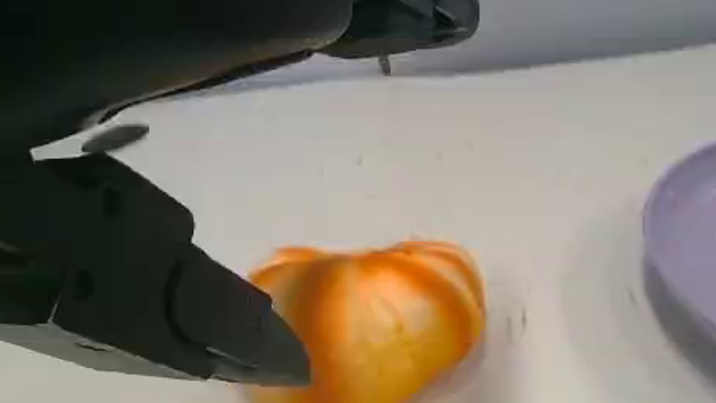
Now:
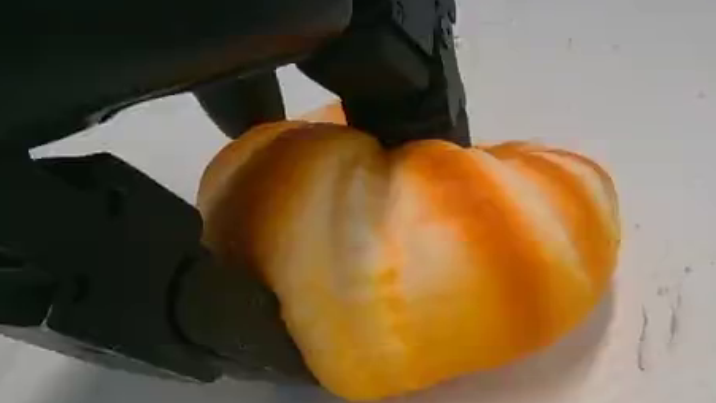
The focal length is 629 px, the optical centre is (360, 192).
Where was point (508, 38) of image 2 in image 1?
[400, 146]
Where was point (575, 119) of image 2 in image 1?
[456, 199]
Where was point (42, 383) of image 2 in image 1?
out of view
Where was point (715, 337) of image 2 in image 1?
[556, 318]
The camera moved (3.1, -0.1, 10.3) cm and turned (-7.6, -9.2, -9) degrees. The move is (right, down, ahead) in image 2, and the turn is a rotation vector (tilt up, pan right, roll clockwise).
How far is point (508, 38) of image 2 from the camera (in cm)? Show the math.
Same point in image 1: (400, 146)
Lens distortion: small
With the camera's turn undone = (400, 146) rotated by (7.6, 9.2, 9) degrees = (519, 74)
Parallax in y = 74 - 38 = 36 px
Pixels from centre = 74 - 192 = -118 px
Depth = (focal length × move down - pixels from centre × move ahead) / parallax = (629 × (-0.1) - (-118) × 10.3) / 36 = (-62.9 - (-1215.4)) / 36 = 1152.5 / 36 = 32.0 cm
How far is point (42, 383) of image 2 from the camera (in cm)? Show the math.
Same point in image 1: out of view, so can't triangulate
Depth ≈ 17.1 cm
